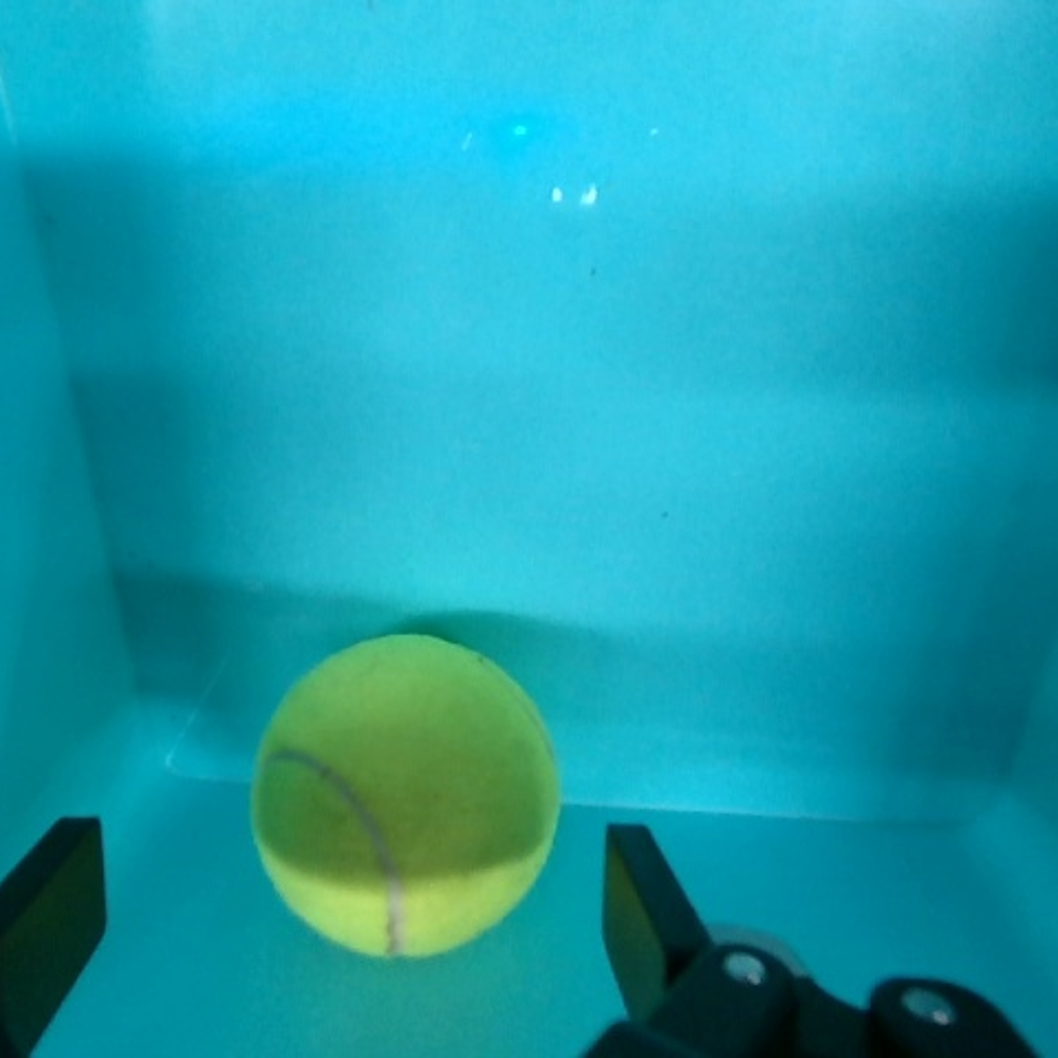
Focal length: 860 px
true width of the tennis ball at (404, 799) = 2.5 inches
